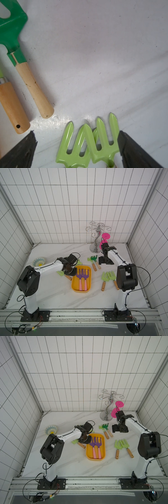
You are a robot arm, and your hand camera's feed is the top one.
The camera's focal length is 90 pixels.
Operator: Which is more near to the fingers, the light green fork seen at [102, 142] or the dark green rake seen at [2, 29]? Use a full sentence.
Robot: Comparing distances from the fingertips to the light green fork seen at [102, 142] and to the dark green rake seen at [2, 29], the shorter one belongs to the light green fork.
